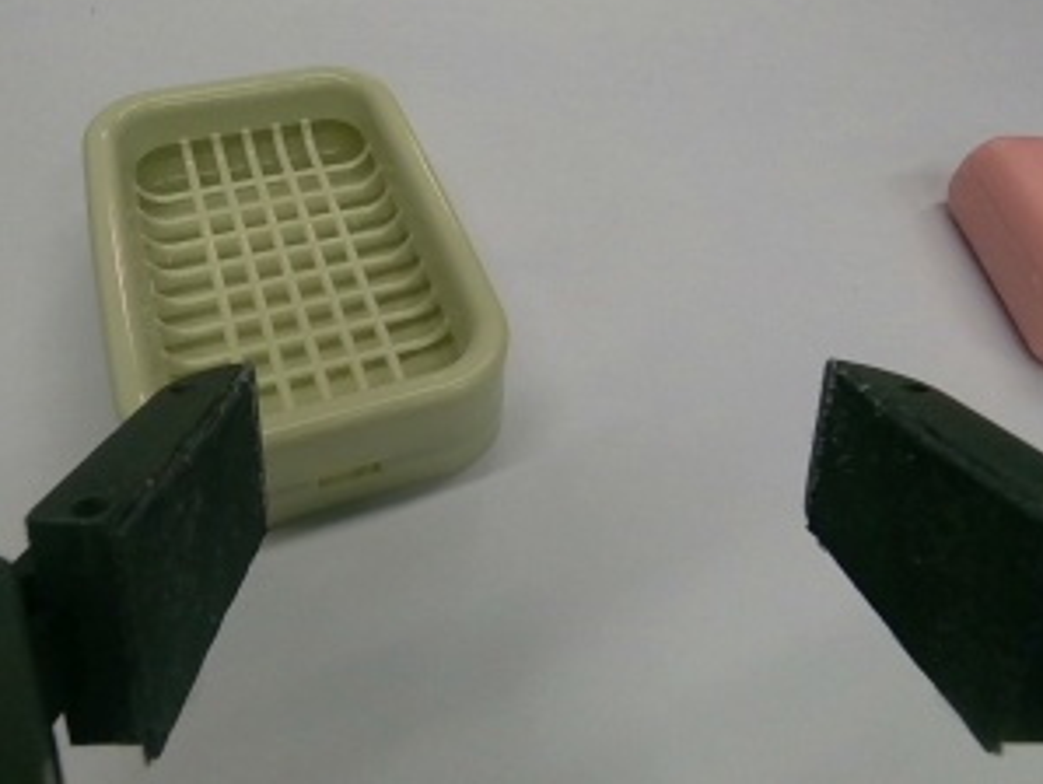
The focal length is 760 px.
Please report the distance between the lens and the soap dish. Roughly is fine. It's roughly 19 centimetres from the lens.
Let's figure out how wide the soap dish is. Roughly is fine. 8 centimetres
